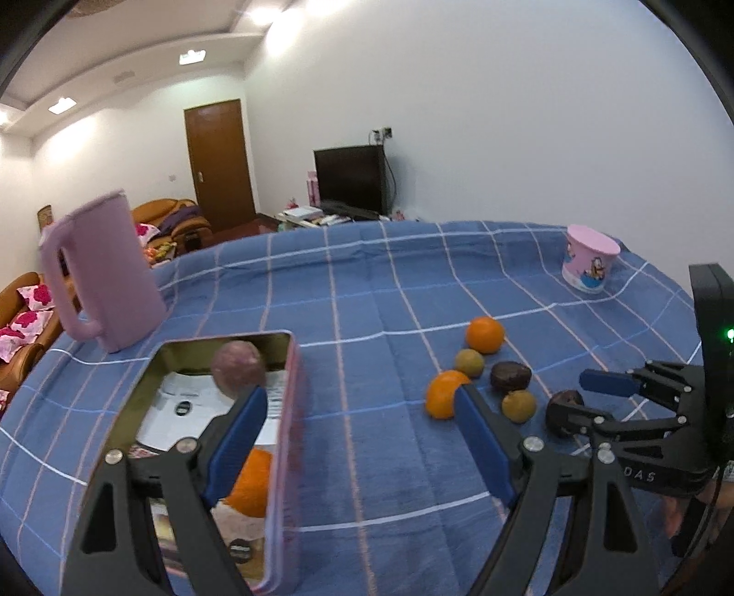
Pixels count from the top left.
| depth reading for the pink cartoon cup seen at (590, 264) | 12.4 inches |
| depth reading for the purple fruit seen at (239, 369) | 8.1 inches |
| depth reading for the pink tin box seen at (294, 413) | 7.2 inches |
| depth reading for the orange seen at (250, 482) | 5.1 inches |
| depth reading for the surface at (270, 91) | 95.4 inches |
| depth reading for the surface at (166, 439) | 7.2 inches |
